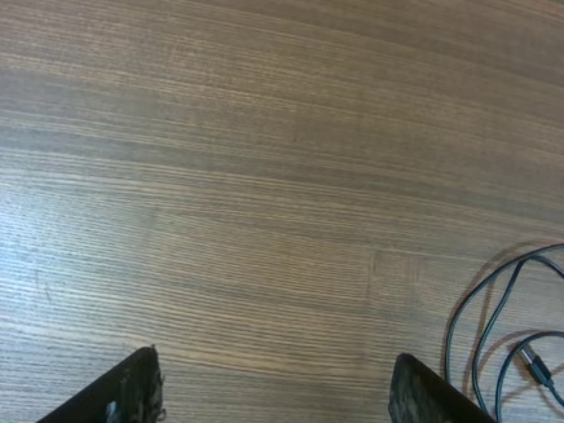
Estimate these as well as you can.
Q1. how far is the small connector located at (534,365) away from the gripper tips
Reply in plain English.
A1. I estimate 31.3cm.

